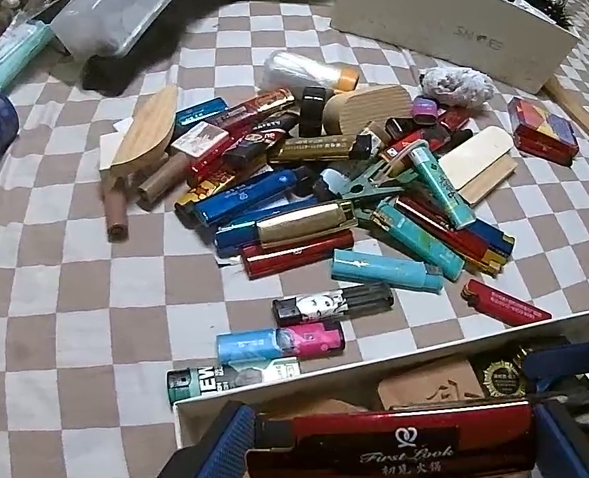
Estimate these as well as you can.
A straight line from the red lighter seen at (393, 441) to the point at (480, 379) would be 16.0 centimeters long.
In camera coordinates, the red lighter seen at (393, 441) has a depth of 9.6 centimeters.
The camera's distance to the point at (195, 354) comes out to 24.3 centimeters.
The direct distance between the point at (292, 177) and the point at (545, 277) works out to 22.7 centimeters.
